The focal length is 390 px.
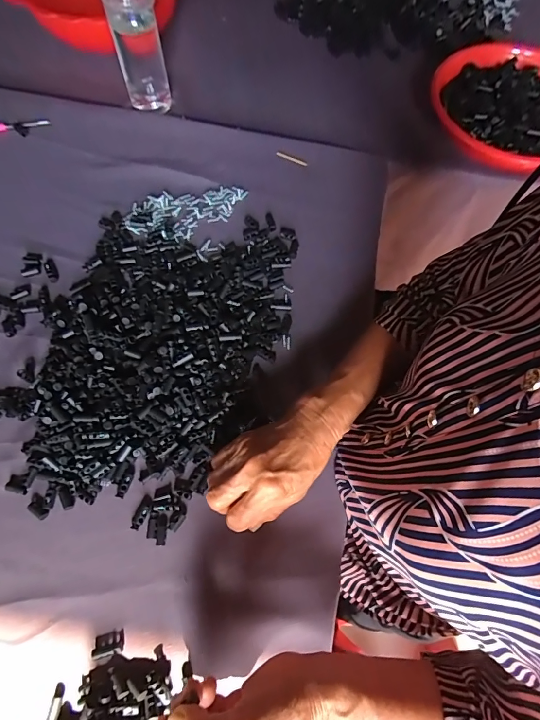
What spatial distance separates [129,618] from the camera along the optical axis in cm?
30.4

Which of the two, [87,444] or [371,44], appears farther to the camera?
[371,44]

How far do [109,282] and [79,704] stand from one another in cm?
40.9

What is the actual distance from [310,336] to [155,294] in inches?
7.22

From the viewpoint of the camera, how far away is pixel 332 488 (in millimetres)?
368

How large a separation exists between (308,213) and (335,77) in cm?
31.0

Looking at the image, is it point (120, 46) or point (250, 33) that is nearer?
point (120, 46)

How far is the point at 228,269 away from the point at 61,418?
0.800 ft

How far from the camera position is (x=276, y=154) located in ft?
1.979

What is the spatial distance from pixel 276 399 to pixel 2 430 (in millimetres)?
276

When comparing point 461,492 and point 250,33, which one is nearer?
point 461,492

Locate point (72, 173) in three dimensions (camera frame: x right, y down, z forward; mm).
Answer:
(-258, -230, 569)

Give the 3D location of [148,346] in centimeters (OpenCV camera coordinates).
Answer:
(-12.8, -0.5, 42.1)

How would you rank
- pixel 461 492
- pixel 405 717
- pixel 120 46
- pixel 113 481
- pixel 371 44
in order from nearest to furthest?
pixel 461 492 < pixel 405 717 < pixel 113 481 < pixel 120 46 < pixel 371 44

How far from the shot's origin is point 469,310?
0.263 m

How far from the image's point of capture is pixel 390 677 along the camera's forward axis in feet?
0.817

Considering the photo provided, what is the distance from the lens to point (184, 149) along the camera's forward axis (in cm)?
59.4

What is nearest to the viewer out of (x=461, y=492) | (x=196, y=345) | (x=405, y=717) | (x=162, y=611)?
(x=461, y=492)

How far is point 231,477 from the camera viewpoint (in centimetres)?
30.9

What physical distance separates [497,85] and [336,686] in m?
0.832

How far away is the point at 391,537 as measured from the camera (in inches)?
9.69

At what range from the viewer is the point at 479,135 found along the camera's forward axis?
24.62 inches

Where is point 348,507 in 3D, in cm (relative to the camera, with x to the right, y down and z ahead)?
(7.4, 14.3, 34.1)
